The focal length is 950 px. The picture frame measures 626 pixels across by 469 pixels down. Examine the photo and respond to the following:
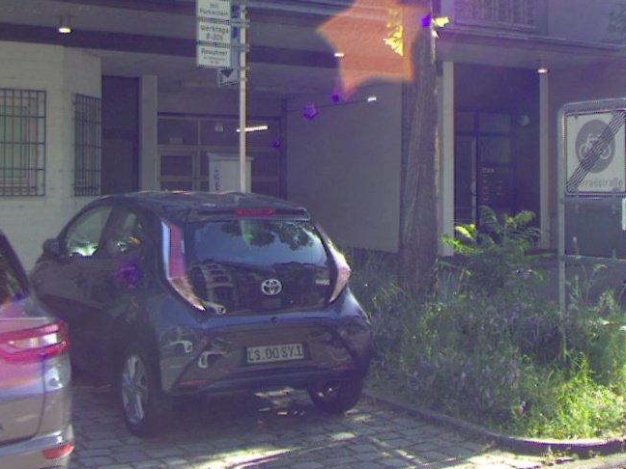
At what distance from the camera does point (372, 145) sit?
1904cm

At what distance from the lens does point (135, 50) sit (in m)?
14.5

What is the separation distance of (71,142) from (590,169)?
876cm

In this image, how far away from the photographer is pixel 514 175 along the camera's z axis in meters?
19.2

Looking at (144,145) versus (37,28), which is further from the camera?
(144,145)

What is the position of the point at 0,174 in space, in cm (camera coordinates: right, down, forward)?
(-443, -82, 1311)

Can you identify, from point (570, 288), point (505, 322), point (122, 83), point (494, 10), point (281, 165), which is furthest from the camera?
point (281, 165)

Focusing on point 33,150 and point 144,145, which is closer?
point 33,150

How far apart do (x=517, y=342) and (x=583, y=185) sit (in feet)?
4.22

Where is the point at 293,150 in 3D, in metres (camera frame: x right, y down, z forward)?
(-0.48, -1.83, 21.38)

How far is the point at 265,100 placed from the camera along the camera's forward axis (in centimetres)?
2154

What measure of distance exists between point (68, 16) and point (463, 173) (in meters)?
8.74

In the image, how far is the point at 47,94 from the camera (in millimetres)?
13327

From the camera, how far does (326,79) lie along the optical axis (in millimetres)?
18664

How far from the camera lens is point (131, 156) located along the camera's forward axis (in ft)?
56.1

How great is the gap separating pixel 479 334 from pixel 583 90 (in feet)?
39.3

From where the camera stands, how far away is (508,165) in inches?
763

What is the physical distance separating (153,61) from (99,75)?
1.52 metres

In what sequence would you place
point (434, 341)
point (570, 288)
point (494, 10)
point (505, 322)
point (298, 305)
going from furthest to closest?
point (494, 10)
point (570, 288)
point (505, 322)
point (434, 341)
point (298, 305)

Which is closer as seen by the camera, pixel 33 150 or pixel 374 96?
pixel 33 150

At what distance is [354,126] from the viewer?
19537 millimetres

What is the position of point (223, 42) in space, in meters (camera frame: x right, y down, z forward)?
(-0.98, -1.99, 10.09)

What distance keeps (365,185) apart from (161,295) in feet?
45.0
